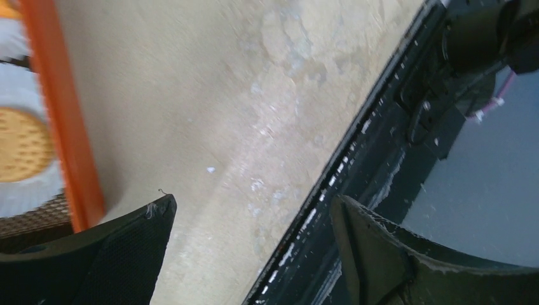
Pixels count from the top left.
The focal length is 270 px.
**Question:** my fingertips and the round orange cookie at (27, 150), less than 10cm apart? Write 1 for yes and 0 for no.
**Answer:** 0

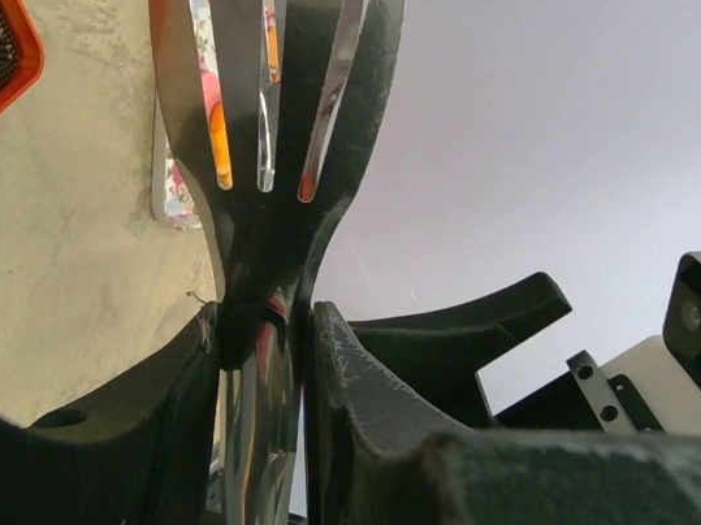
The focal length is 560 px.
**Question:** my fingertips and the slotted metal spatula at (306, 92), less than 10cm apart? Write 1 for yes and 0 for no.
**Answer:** 1

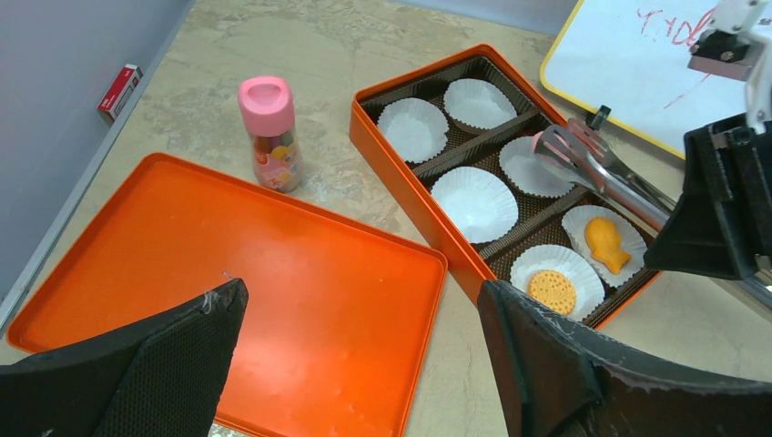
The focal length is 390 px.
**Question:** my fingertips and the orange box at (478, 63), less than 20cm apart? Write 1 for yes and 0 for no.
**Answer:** 0

